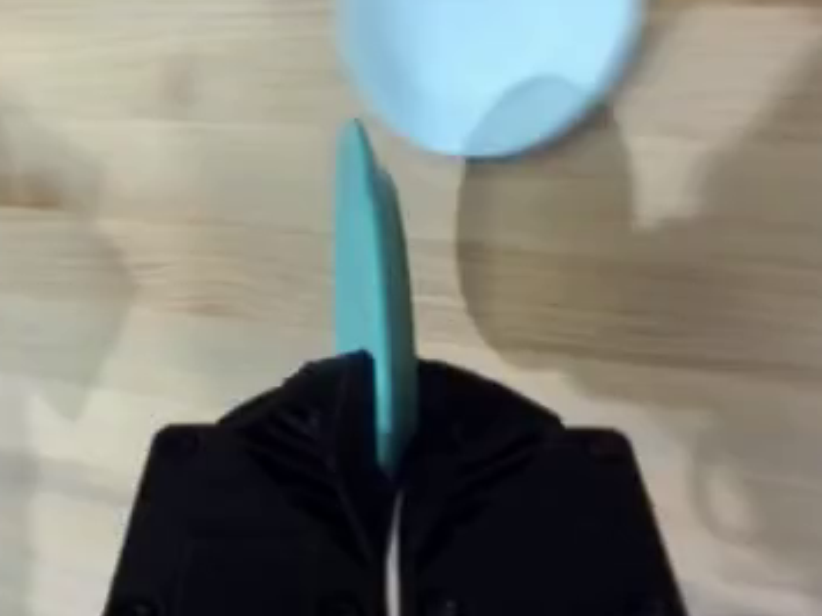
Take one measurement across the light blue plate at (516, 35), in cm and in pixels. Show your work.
Actual size ~ 11.6 cm
Edge pixels: (339, 35), (637, 35)
Apparent size = 637 - 339 = 298 px
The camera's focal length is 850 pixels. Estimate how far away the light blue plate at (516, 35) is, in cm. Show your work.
Distance from the camera = focal length * actual size / apparent size = 850 * 11.6 / 298 = 33.1 cm
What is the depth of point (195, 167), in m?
0.39
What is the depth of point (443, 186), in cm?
35.2
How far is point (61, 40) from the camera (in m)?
0.40
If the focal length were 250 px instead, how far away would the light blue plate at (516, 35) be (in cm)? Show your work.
Distance from the camera = focal length * actual size / apparent size = 250 * 11.6 / 298 = 9.7 cm
